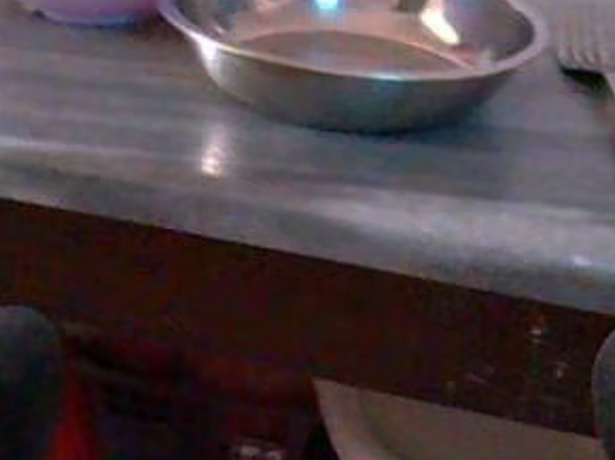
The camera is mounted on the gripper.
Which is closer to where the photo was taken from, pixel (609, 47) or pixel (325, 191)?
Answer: pixel (325, 191)
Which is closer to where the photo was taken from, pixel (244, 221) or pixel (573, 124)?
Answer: pixel (244, 221)
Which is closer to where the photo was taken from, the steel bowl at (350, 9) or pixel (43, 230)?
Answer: pixel (43, 230)
